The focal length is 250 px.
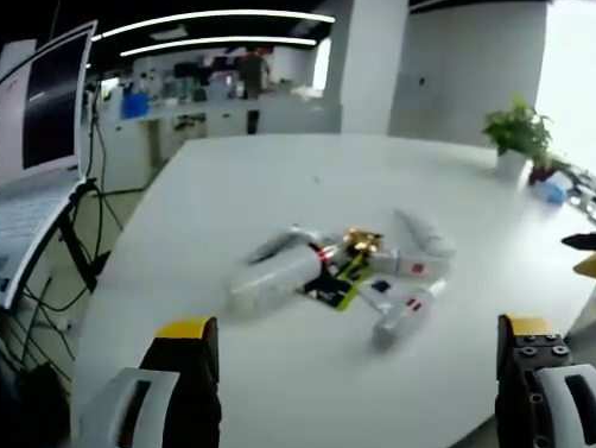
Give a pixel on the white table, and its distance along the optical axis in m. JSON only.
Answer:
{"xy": [299, 396], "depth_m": 0.192}

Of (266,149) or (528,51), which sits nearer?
(266,149)

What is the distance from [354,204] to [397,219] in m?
0.10

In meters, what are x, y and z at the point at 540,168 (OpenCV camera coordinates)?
(1.015, -0.232, 0.676)

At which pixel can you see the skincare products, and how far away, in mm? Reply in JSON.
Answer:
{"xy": [342, 270], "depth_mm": 340}

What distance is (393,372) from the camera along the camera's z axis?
206 mm

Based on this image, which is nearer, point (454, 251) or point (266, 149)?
point (454, 251)

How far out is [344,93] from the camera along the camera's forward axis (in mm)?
2475

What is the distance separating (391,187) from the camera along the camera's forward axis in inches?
23.97

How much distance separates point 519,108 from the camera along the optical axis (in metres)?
0.67

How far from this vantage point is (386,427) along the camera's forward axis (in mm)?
157

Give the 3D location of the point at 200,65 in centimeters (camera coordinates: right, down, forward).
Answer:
(-210.5, -300.3, 400.3)

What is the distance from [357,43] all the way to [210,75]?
3207 mm

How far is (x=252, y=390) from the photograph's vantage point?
0.20 metres

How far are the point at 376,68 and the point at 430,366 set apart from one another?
2961 millimetres

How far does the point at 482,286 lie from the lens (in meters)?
0.29

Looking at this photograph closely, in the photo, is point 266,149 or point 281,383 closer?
point 281,383

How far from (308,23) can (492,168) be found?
5.34 meters

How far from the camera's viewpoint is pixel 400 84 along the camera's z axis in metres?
2.95
